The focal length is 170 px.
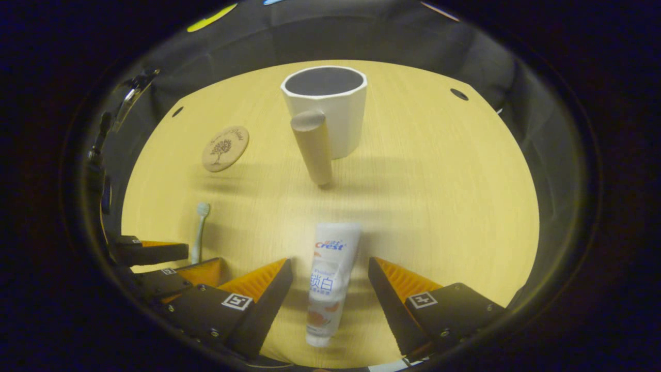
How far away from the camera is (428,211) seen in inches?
6.26

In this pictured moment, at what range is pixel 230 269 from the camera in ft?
0.476

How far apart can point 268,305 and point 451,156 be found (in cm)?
27.0

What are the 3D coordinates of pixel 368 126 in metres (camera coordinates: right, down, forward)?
(0.051, -0.100, 0.206)

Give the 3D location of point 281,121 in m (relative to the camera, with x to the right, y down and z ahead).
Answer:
(-0.075, -0.118, 0.220)

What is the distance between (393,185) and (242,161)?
192 mm

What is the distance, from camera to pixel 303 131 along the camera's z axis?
8.6 cm

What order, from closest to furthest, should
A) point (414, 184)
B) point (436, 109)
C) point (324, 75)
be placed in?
1. point (324, 75)
2. point (414, 184)
3. point (436, 109)

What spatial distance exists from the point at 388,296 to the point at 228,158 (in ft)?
0.822

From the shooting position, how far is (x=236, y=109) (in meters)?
0.245

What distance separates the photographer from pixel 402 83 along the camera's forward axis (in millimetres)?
252

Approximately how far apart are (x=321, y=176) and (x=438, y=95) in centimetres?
33.1

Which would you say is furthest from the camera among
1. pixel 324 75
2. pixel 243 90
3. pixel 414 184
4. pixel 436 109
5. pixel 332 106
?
pixel 243 90

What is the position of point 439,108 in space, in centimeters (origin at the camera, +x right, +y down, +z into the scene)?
(19.8, -17.2, 22.0)

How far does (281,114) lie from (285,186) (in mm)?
140

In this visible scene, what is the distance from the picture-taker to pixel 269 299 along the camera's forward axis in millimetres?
79

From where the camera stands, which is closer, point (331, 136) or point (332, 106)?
point (332, 106)

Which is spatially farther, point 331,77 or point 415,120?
point 415,120

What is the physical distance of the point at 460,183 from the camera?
0.167 m

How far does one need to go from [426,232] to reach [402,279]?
7.7cm

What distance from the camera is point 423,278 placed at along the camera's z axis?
93mm

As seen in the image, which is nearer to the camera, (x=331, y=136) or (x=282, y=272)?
(x=282, y=272)

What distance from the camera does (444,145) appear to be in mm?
189
